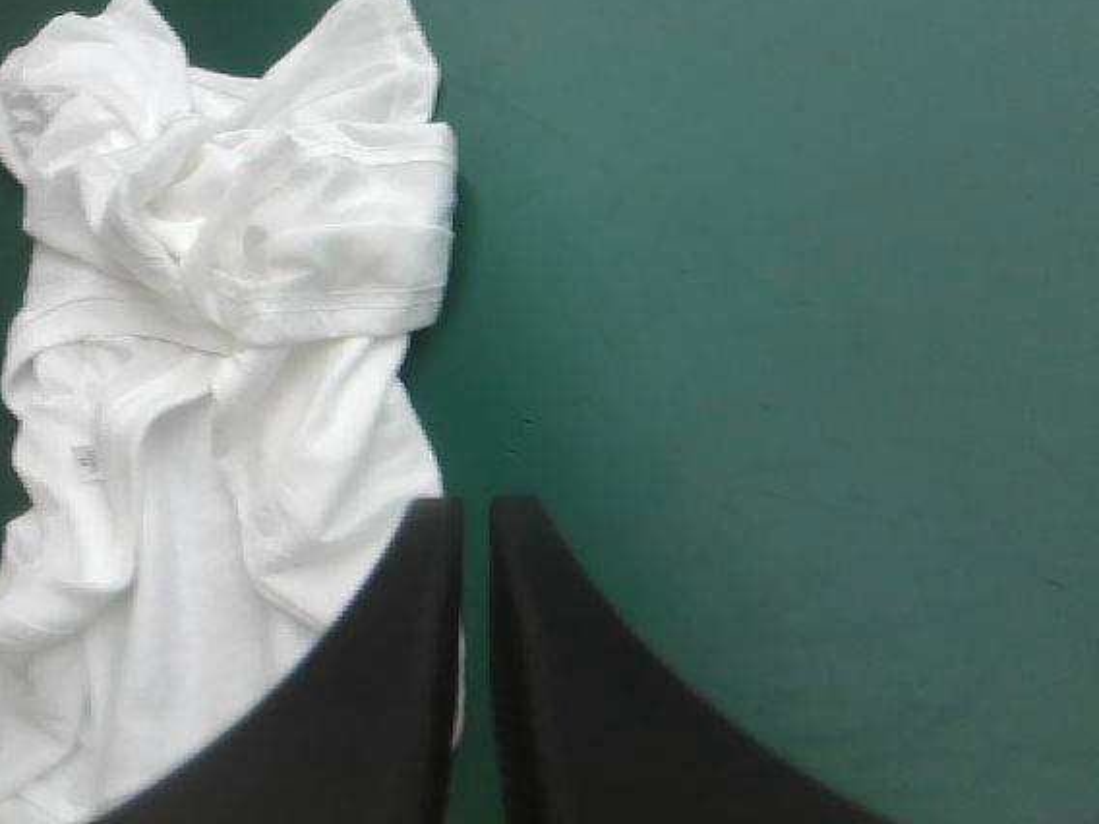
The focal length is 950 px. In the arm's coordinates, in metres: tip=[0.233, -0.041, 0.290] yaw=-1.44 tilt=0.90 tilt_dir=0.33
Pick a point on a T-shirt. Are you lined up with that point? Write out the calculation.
T-shirt: at (229, 341)
Spot straight below the gripper: (655, 735)
Gap right in the picture ~ -0.161 m
Gap up in the picture ~ 0.161 m
Picture right, in the arm's axes = (cos(yaw), sin(yaw)) = (cos(-1.44), sin(-1.44)) = (0.130, -0.991)
Picture up, in the arm's axes = (-sin(yaw), cos(yaw)) = (0.991, 0.130)
Move = gap right * picture right + gap up * picture up = -0.161 * (0.130, -0.991) + 0.161 * (0.991, 0.130) = (0.139, 0.180) m
Goal = tip + move = (0.233, -0.041) + (0.139, 0.180) = (0.372, 0.139) m
Length of the move = sqrt(0.139**2 + 0.180**2) = 0.227 m
Lined up (within 0.02 m)? 0.227 >= 0.02, so no
